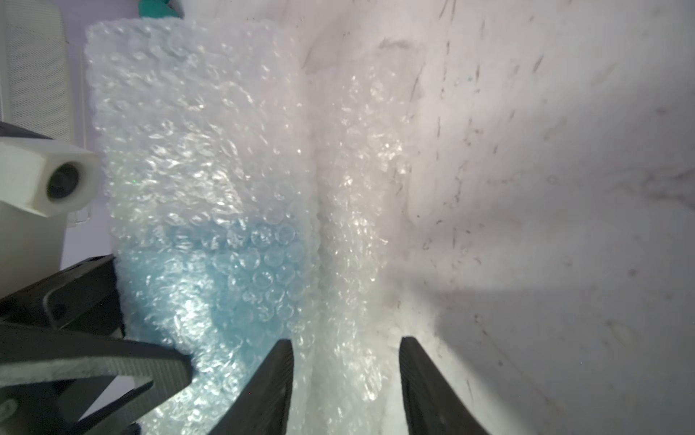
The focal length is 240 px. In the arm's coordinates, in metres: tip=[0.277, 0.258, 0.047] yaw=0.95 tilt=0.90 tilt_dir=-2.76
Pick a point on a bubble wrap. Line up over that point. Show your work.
Bubble wrap: at (199, 92)
Going straight down, the gripper lands at: (394, 323)
Error right in the picture ≈ -0.046 m
Error up in the picture ≈ 0.095 m
Picture right, in the arm's axes = (cos(yaw), sin(yaw)) = (cos(0.95), sin(0.95)) = (0.582, 0.813)
Picture up, in the arm's axes = (-sin(yaw), cos(yaw)) = (-0.813, 0.582)
Move = error right · picture right + error up · picture up = -0.046 · (0.582, 0.813) + 0.095 · (-0.813, 0.582) = (-0.104, 0.018) m
Goal = tip + move = (0.277, 0.258) + (-0.104, 0.018) = (0.173, 0.276) m
Distance to move = √((-0.104)² + 0.018²) = 0.106 m
Lined up already (within 0.02 m)? 0.106 ≥ 0.02, so no
